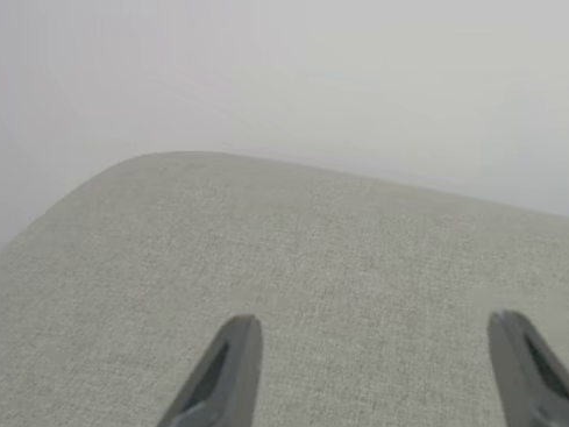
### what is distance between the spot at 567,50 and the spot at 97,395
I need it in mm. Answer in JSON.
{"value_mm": 490}

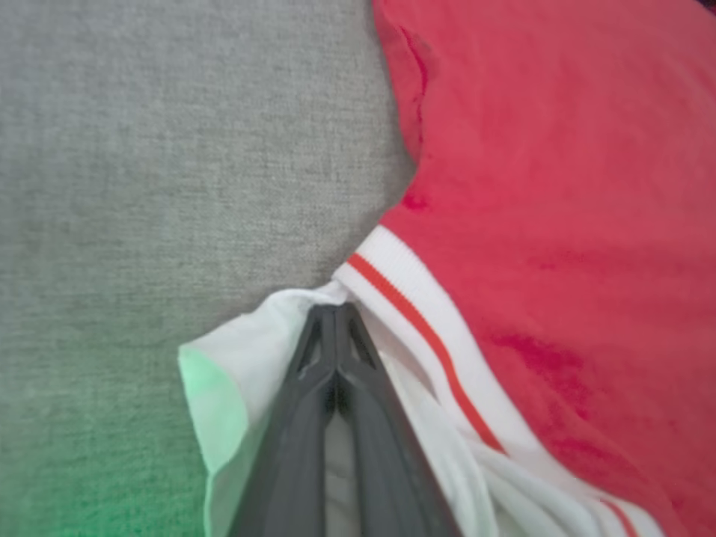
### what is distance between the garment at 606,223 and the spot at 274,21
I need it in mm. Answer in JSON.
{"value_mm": 135}

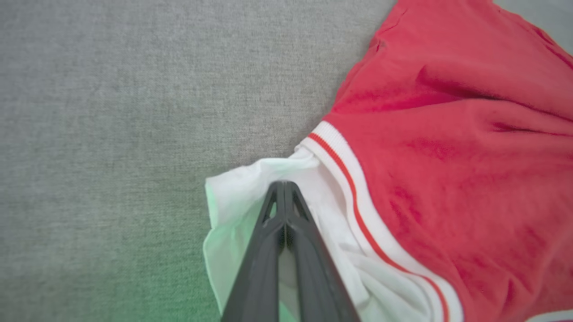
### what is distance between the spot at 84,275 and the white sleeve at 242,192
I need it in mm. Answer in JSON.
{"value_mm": 73}

